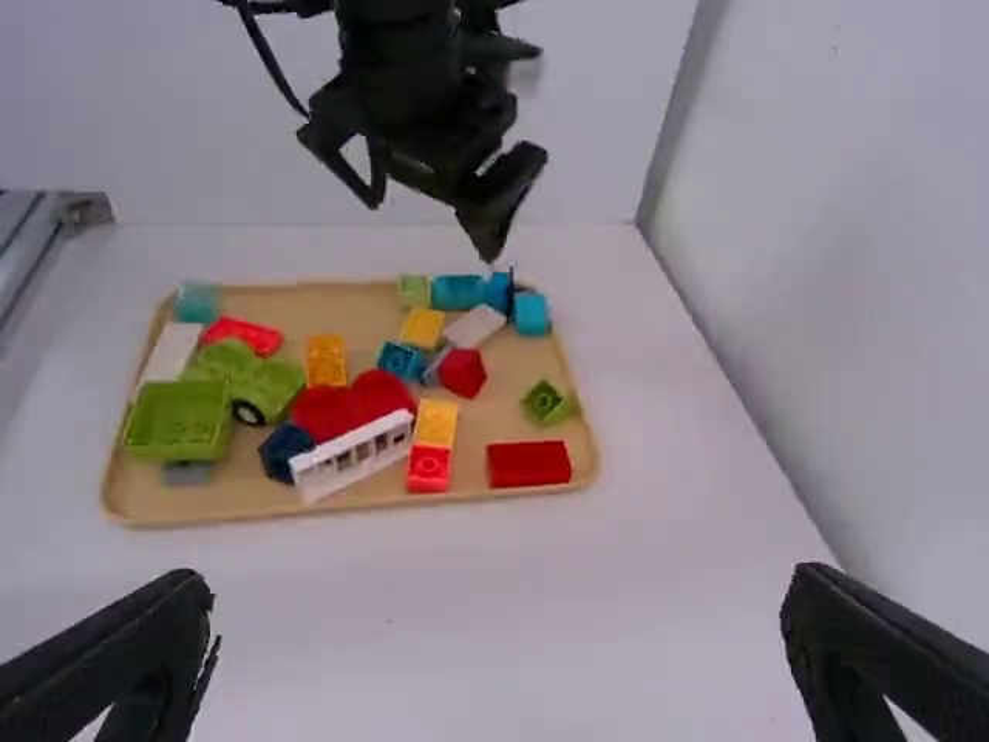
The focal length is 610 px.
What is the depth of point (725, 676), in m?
0.40
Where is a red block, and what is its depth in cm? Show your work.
Pixel: (516, 464)
Edge pixels: (487, 466), (569, 462)
Apparent size = √((569 - 487)² + (466 - 462)²) = 82 px
Real size ≈ 6.5 cm
Distance from the camera = focal length · real size / apparent size = 610 · 6.5 / 82 = 48.4 cm
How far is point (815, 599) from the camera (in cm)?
8.6
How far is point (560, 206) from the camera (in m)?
0.77
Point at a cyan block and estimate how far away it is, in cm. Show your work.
Pixel: (530, 302)
Edge pixels: (531, 291), (531, 336)
Apparent size = 336 - 291 = 45 px
Real size ≈ 4.5 cm
Distance from the camera = focal length · real size / apparent size = 610 · 4.5 / 45 = 61.0 cm
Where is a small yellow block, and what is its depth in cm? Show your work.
Pixel: (424, 323)
Edge pixels: (403, 323), (439, 332)
Apparent size = √((439 - 403)² + (332 - 323)²) = 37 px
Real size ≈ 3.5 cm
Distance from the camera = focal length · real size / apparent size = 610 · 3.5 / 37 = 57.7 cm
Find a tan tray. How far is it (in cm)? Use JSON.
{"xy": [365, 313], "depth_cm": 61.3}
